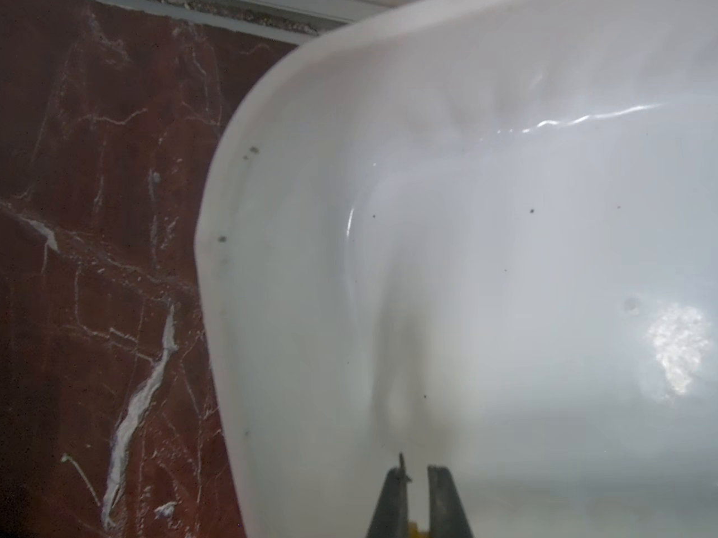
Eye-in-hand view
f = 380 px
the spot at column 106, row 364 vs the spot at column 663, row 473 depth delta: 11 centimetres
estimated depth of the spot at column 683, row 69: 10 centimetres
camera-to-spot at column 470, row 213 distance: 13 centimetres
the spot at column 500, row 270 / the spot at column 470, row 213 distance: 2 centimetres
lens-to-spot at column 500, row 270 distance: 13 centimetres
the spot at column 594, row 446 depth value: 12 centimetres
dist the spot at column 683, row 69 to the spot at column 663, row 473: 12 centimetres
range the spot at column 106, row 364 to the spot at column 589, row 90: 25 centimetres
